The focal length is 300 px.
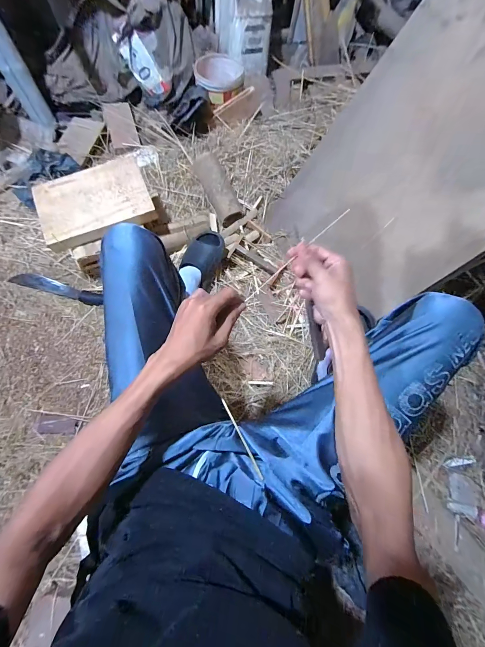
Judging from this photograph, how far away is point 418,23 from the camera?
23.05 inches

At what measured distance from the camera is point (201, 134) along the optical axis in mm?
1032

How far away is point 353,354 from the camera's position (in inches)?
14.82

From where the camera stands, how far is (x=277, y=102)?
3.758 ft

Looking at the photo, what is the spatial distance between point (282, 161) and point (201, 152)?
0.916 ft

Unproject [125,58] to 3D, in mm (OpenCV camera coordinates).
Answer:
(-416, -937, 1037)

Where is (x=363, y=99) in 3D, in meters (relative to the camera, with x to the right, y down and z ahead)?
(0.281, -0.522, 0.695)

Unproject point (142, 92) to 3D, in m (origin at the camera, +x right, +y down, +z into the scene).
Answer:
(-0.375, -0.865, 1.102)

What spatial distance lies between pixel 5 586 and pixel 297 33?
1789mm

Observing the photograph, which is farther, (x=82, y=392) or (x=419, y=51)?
(x=82, y=392)

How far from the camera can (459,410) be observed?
875 mm

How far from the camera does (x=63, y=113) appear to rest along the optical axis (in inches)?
40.57

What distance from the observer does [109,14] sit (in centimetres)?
100.4

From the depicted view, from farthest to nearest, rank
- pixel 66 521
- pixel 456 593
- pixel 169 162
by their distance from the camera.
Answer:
pixel 169 162 → pixel 456 593 → pixel 66 521

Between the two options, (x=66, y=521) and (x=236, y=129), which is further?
(x=236, y=129)

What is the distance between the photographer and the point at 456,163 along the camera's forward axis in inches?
23.52

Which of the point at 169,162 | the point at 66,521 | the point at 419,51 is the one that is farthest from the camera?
the point at 169,162

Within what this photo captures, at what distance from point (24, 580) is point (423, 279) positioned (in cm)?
78.9

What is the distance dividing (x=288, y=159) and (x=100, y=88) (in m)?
0.73

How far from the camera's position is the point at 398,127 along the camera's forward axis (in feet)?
2.16

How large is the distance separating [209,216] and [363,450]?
80.5 cm

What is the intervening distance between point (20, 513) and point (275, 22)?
1695 millimetres
